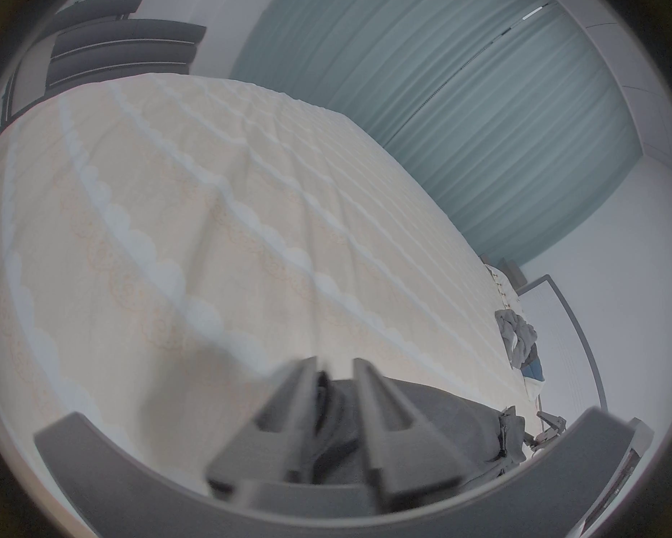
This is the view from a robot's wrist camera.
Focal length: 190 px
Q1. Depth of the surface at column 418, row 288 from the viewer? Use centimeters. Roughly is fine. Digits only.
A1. 25

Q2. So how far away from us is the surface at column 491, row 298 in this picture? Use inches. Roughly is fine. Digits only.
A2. 28

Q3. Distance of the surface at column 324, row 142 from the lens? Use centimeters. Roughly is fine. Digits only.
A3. 35

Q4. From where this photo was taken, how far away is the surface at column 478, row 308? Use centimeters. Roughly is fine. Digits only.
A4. 44

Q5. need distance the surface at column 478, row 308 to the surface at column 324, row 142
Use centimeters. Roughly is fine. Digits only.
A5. 57

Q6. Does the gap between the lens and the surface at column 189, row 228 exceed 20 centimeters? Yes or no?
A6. No.

